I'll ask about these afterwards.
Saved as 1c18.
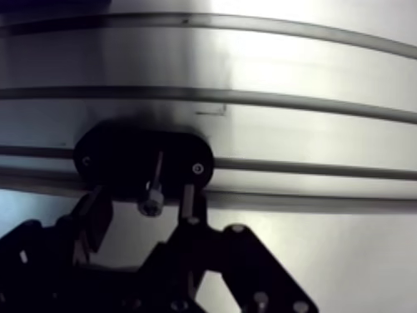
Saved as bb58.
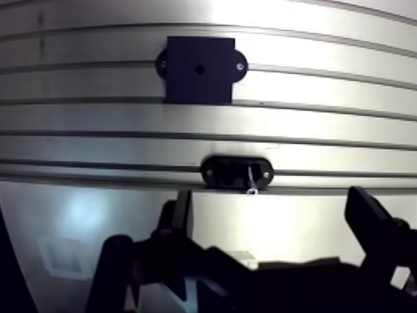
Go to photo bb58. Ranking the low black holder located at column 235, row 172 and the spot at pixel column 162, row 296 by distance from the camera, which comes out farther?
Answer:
the spot at pixel column 162, row 296
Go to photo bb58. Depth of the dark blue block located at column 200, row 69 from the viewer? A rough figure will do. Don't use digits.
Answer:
thirty-five centimetres
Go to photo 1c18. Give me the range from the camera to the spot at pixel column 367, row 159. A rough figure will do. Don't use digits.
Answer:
twenty-three centimetres
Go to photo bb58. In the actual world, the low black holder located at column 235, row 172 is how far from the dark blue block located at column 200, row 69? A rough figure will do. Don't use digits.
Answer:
seventeen centimetres
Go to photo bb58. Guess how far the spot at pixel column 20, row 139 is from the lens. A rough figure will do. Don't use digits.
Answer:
forty-five centimetres
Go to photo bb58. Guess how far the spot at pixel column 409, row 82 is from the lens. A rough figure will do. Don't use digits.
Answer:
forty-one centimetres
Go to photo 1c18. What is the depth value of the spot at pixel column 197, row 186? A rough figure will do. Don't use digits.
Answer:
twenty-three centimetres
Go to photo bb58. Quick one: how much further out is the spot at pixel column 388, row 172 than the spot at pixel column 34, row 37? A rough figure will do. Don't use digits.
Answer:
seven centimetres
